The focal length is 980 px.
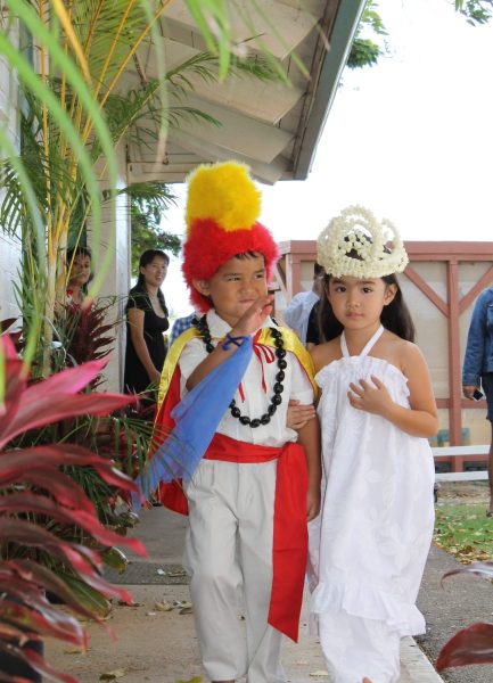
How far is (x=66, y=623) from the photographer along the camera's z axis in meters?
1.66

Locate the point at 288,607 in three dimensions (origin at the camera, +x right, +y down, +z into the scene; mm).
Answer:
(143, 902, 3342)

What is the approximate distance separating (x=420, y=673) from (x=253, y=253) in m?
1.70

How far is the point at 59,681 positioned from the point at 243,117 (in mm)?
8399

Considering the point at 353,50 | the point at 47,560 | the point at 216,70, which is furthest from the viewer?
the point at 353,50

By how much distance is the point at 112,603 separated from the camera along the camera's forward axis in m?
4.80

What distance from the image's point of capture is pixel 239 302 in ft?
11.5

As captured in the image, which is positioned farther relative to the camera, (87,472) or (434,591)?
(434,591)

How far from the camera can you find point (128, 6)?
377 centimetres

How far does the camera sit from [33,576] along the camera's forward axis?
1.76m

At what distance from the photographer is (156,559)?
19.2 feet

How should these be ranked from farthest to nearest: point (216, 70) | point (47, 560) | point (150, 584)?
point (216, 70) > point (150, 584) > point (47, 560)

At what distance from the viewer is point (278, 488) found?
3383 mm

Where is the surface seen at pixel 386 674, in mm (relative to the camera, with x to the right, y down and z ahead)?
(462, 1100, 3252)

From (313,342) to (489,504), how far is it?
3.58m

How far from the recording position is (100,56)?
4.16 m

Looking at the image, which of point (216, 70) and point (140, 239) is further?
point (140, 239)

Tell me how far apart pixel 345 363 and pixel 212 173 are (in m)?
0.84

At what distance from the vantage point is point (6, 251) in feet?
14.9

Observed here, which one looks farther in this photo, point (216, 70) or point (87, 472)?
point (216, 70)

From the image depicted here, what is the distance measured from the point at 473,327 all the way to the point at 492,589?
9.86 feet

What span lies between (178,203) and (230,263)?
4.63 feet

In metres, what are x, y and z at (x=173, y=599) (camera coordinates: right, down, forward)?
(-0.36, 1.28, 4.89)
